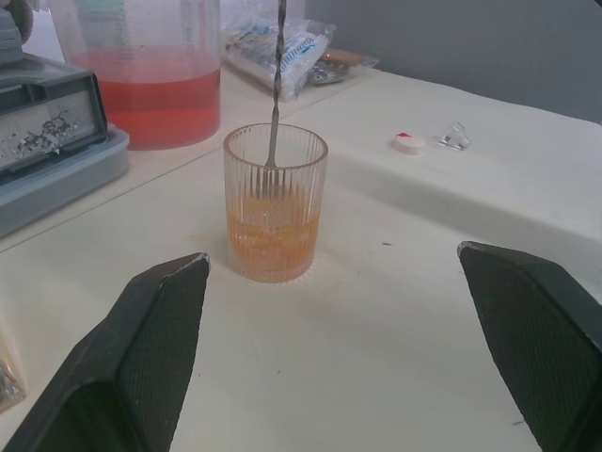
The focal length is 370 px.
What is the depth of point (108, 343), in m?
0.061
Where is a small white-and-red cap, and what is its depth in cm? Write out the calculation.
Position in the image: (409, 143)
Edge pixels: (393, 139), (422, 149)
Span in the image = √((422 - 393)² + (149 - 139)²) = 31 px
Actual span ≈ 3.8 cm
Depth = focal length × actual span / span in the image = 370 × 3.8 / 31 = 45.4 cm
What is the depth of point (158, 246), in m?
0.294
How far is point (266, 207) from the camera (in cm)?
23.4
